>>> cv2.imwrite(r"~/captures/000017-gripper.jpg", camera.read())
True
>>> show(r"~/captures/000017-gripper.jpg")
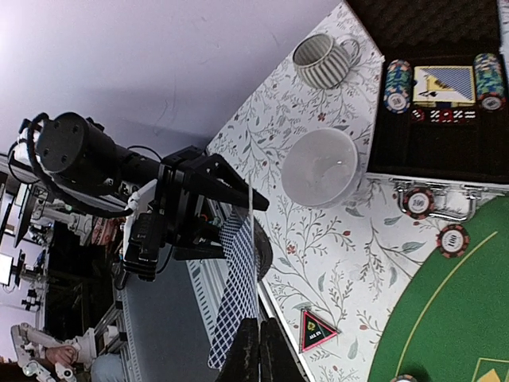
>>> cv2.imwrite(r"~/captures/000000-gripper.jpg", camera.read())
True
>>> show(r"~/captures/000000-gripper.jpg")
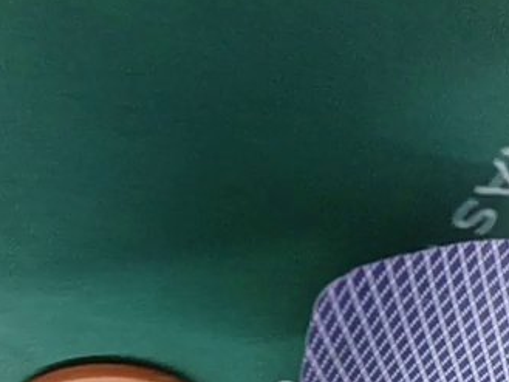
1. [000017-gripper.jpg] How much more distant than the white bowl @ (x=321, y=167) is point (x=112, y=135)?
Around 23.5 centimeters
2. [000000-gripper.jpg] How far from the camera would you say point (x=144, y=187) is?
Around 8.2 centimeters
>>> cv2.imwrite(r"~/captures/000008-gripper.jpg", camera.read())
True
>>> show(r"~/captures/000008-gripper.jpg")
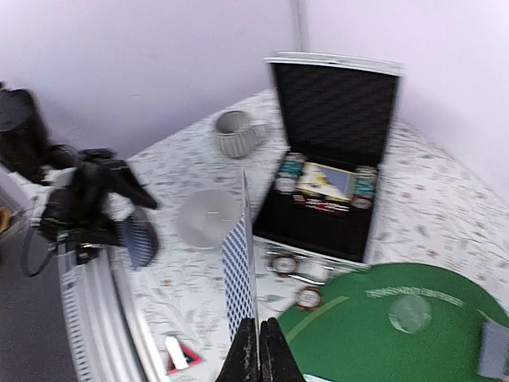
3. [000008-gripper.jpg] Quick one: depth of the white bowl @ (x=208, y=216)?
Around 48.4 centimeters
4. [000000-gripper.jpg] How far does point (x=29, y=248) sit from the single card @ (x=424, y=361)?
Around 6.7 centimeters
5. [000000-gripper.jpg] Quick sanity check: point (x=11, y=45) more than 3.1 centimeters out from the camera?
Yes
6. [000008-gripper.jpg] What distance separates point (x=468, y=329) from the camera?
Around 28.9 centimeters
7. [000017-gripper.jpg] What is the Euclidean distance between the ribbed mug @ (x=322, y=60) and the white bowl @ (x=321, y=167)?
Around 18.2 centimeters
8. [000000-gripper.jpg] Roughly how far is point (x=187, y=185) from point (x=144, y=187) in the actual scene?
Around 0.7 centimeters
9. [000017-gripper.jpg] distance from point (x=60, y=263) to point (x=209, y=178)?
Around 395.6 centimeters
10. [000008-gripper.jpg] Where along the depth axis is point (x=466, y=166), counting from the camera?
Around 47.2 centimeters
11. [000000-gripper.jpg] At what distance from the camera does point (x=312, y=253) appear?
Around 9.6 centimeters
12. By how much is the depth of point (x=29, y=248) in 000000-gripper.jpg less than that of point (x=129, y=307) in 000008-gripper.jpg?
33.4 centimeters
